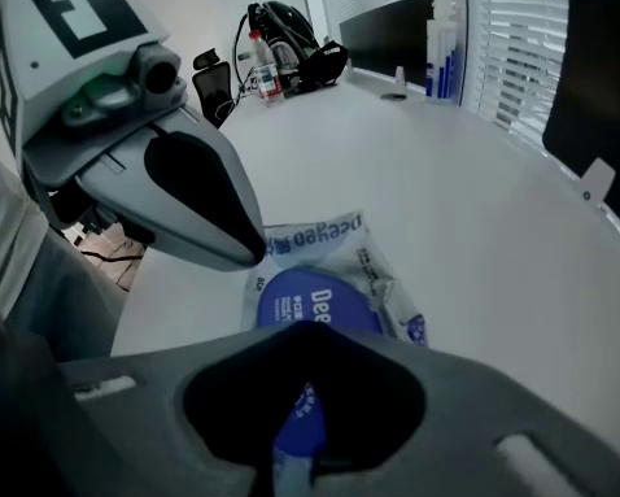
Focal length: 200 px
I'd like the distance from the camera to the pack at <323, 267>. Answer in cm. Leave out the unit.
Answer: 13.5
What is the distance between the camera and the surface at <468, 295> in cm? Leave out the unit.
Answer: 12.0
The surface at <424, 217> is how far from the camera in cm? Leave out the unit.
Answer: 16.8
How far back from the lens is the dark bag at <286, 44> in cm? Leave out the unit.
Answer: 48.1
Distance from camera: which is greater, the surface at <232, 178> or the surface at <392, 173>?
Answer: surface at <392, 173>
